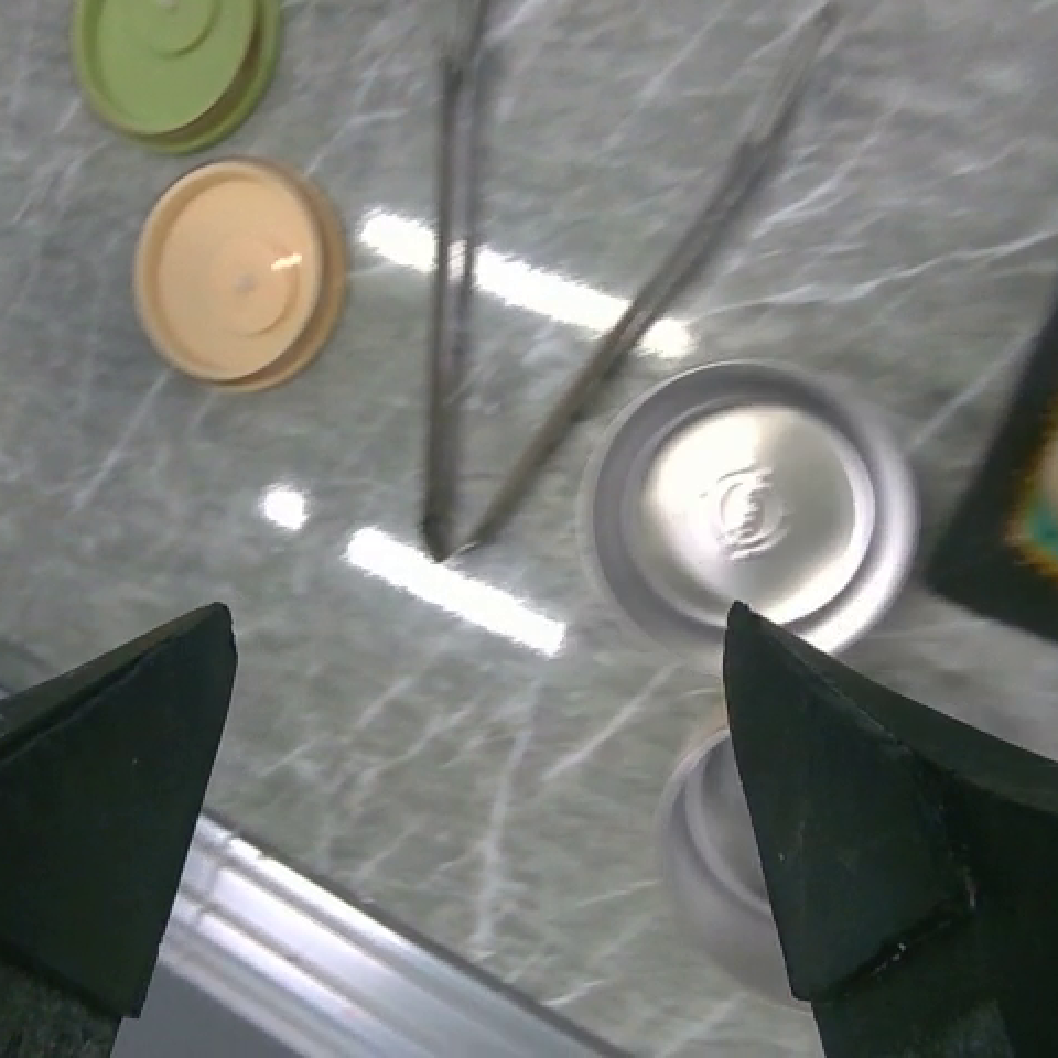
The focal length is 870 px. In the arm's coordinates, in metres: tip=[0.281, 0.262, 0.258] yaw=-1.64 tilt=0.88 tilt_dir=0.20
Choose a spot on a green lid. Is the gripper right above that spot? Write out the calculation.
Green lid: pixel (170, 71)
Spot straight below the gripper: (667, 544)
Gap right in the picture ≈ -0.244 m
Gap up in the picture ≈ 0.234 m
Picture right, in the arm's axes = (cos(yaw), sin(yaw)) = (cos(-1.64), sin(-1.64)) = (-0.069, -0.998)
Picture up, in the arm's axes = (-sin(yaw), cos(yaw)) = (0.998, -0.069)
Move = gap right × picture right + gap up × picture up = -0.244 × (-0.069, -0.998) + 0.234 × (0.998, -0.069) = (0.250, 0.227) m
Target = tip + move = (0.281, 0.262) + (0.250, 0.227) = (0.531, 0.489) m
Length of the move = √(0.250² + 0.227²) = 0.338 m
Lined up (within 0.02 m)? 0.338 ≥ 0.02, so no
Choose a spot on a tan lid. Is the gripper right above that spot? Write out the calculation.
Tan lid: pixel (230, 263)
Spot straight below the gripper: (667, 544)
Gap right in the picture ≈ -0.211 m
Gap up in the picture ≈ 0.136 m
Picture right, in the arm's axes = (cos(yaw), sin(yaw)) = (cos(-1.64), sin(-1.64)) = (-0.069, -0.998)
Picture up, in the arm's axes = (-sin(yaw), cos(yaw)) = (0.998, -0.069)
Move = gap right × picture right + gap up × picture up = -0.211 × (-0.069, -0.998) + 0.136 × (0.998, -0.069) = (0.150, 0.201) m
Target = tip + move = (0.281, 0.262) + (0.150, 0.201) = (0.431, 0.463) m
Length of the move = √(0.150² + 0.201²) = 0.251 m
Lined up (within 0.02 m)? 0.251 ≥ 0.02, so no
